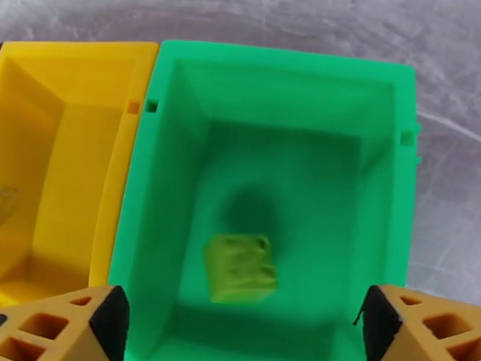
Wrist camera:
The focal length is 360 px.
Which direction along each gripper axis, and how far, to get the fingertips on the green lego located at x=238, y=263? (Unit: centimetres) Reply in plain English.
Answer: Using the gripper's own axes, the move from the fingertips to the green lego located at x=238, y=263 is 0.4 cm to the left, 4.9 cm down and 6.0 cm forward.
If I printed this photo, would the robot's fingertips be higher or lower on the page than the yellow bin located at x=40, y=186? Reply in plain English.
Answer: The robot's fingertips are lower in the photo.
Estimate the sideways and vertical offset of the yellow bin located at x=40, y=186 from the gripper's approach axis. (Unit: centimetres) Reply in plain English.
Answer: To line the gripper up with the yellow bin located at x=40, y=186 in its own frame, it should move 15.0 cm to the left and 5.8 cm down.
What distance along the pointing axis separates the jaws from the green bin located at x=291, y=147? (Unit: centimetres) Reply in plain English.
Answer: Ignoring sideways offset, the green bin located at x=291, y=147 is ahead of the fingertips along the approach axis by 13.2 cm.
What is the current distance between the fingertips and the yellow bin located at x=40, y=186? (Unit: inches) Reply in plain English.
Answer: The gap between the jaw tips and the yellow bin located at x=40, y=186 is about 8.1 in.
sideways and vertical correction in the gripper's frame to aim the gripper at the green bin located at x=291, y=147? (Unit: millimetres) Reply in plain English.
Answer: The in-plane displacement from the gripper axis to the green bin located at x=291, y=147 amounts to 28 mm to the right and 26 mm down.
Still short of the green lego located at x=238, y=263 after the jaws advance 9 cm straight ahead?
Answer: no
